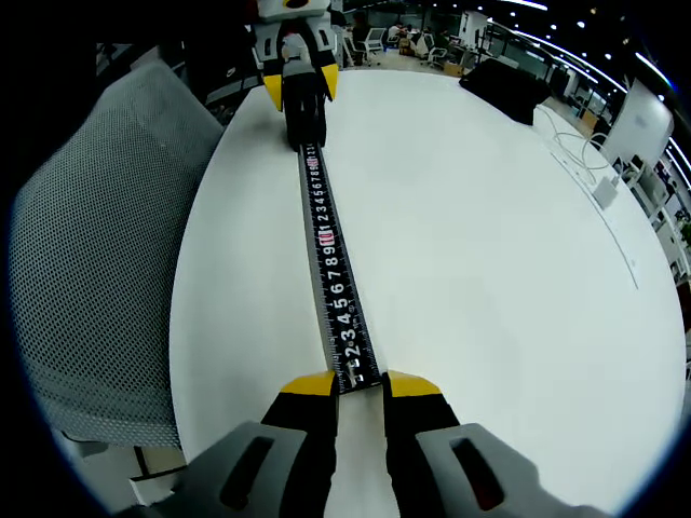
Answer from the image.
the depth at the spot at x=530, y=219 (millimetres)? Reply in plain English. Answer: The spot at x=530, y=219 sits 191 millimetres from the camera.
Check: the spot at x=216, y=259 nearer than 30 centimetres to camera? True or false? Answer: true
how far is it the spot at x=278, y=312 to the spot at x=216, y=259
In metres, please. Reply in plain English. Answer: The spot at x=278, y=312 and the spot at x=216, y=259 sit about 0.076 metres from each other.
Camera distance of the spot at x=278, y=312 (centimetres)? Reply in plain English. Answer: The estimated depth of the spot at x=278, y=312 from the camera is 14.7 centimetres.
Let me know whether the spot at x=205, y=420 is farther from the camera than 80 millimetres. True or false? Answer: true
